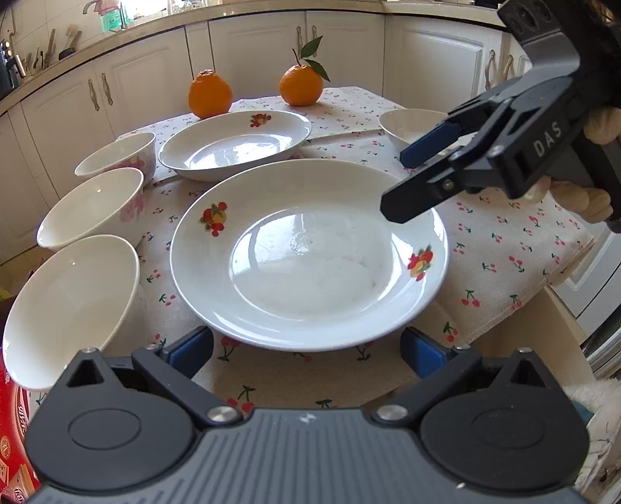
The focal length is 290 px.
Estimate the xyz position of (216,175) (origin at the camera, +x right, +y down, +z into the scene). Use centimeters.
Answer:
(-8.7, -8.2, 25.8)

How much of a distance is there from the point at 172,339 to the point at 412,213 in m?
0.16

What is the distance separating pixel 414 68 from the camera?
3.043ft

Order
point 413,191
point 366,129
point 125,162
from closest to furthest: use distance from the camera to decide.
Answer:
point 413,191 → point 125,162 → point 366,129

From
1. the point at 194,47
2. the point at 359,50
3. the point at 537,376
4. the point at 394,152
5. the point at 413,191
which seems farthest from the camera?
the point at 359,50

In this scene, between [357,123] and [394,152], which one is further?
[357,123]

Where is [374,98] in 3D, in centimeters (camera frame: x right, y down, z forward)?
(14.1, -34.5, 53.1)

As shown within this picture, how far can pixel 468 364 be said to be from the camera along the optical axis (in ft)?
0.25

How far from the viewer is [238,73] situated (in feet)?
3.09

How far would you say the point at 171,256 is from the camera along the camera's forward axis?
16.6cm

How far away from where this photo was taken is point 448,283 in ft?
0.60

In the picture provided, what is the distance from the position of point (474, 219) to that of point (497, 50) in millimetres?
783

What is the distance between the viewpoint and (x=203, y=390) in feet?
0.22

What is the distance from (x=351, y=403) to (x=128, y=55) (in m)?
1.22

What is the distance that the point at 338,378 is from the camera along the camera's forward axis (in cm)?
14.4

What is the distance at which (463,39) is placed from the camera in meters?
0.64

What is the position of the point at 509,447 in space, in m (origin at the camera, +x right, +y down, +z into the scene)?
(0.042, 0.039, 0.040)

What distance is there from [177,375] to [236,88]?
3.893 feet

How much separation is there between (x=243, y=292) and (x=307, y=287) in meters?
0.04

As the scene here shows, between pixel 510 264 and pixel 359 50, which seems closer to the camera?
pixel 510 264

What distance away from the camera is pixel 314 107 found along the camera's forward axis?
476 mm

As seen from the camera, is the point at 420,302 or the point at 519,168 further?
the point at 420,302

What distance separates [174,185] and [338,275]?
0.23 m
